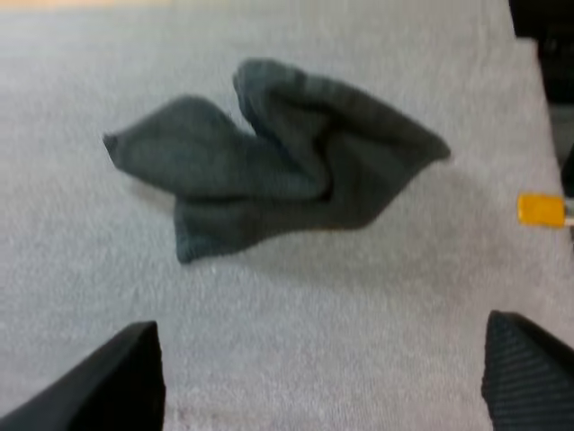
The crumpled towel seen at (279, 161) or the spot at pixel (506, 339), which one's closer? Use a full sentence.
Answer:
The nearer to the camera, of the spot at pixel (506, 339) and the crumpled towel seen at (279, 161), is the spot at pixel (506, 339).
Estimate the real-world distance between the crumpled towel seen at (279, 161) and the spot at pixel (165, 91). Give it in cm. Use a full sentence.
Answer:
The estimated distance from the spot at pixel (165, 91) to the crumpled towel seen at (279, 161) is 20.5 centimeters.
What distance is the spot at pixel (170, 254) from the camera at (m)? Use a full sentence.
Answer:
From the lens, the spot at pixel (170, 254) is about 0.460 meters away.
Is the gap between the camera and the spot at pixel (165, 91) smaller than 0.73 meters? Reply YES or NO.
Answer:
YES.
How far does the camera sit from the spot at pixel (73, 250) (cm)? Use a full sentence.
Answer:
Measured from the camera, the spot at pixel (73, 250) is 47.6 centimeters away.
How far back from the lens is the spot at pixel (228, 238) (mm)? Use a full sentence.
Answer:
The estimated depth of the spot at pixel (228, 238) from the camera is 443 millimeters.
